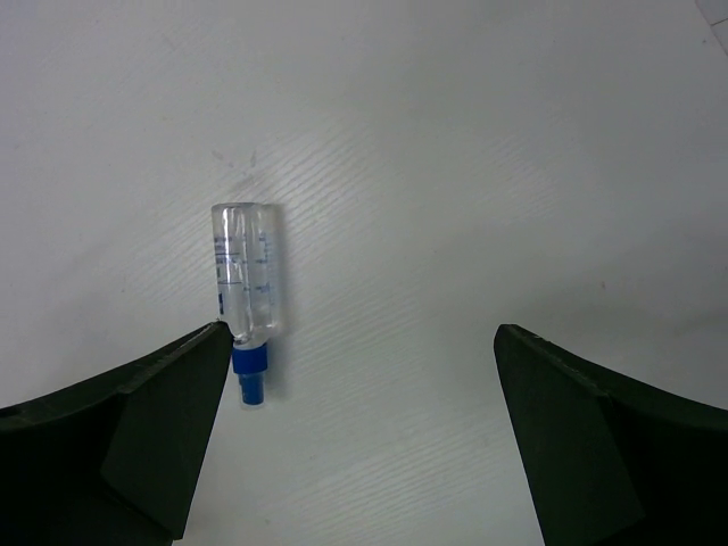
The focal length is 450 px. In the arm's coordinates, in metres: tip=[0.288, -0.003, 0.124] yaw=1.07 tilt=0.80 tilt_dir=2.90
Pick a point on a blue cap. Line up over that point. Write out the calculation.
Blue cap: at (248, 361)
Spot straight below the gripper: (417, 286)
Offset right in the picture ≈ -0.102 m
Offset up in the picture ≈ -0.045 m
Picture right, in the arm's axes = (cos(yaw), sin(yaw)) = (cos(1.07), sin(1.07)) = (0.480, 0.877)
Picture up, in the arm's axes = (-sin(yaw), cos(yaw)) = (-0.877, 0.480)
Move = offset right × picture right + offset up × picture up = -0.102 × (0.480, 0.877) + (-0.045) × (-0.877, 0.480) = (-0.009, -0.111) m
Goal = tip + move = (0.288, -0.003) + (-0.009, -0.111) = (0.279, -0.114) m
Distance to move = √((-0.009)² + (-0.111)²) = 0.111 m
Lined up before the move (within 0.02 m)? 0.111 ≥ 0.02, so no
